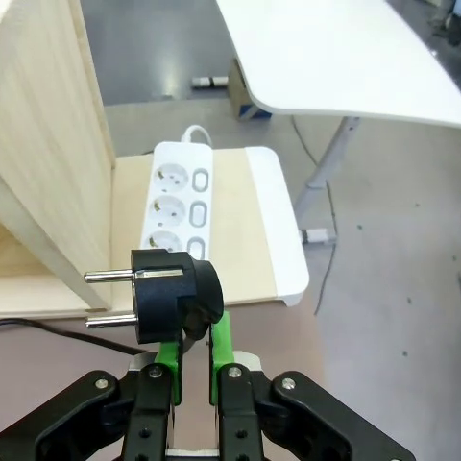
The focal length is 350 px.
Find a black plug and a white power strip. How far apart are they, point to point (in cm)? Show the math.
Black plug: pixel (177, 288), depth ~ 11.6 cm
White power strip: pixel (179, 202), depth ~ 36.6 cm
Offset in the image plane ~ 5.6 cm
Depth offset = 36.6 - 11.6 = 25.0 cm
Total distance = sqrt(offset in the image plane**2 + depth offset**2) = sqrt(5.6**2 + 25.0**2) = 25.6 cm
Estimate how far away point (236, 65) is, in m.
1.53
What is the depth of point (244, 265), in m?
0.38
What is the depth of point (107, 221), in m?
0.36
